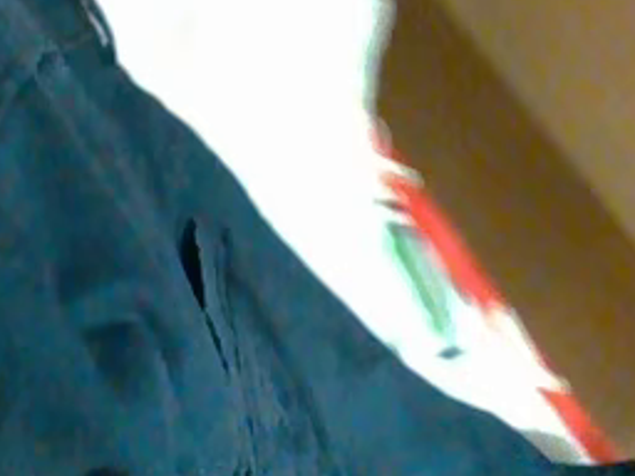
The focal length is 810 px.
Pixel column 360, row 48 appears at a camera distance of 35.5 cm.
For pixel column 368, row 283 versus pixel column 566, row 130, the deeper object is pixel column 566, row 130.
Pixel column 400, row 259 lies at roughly 35.1 cm from the camera.
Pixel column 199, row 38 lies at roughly 33.0 cm from the camera.
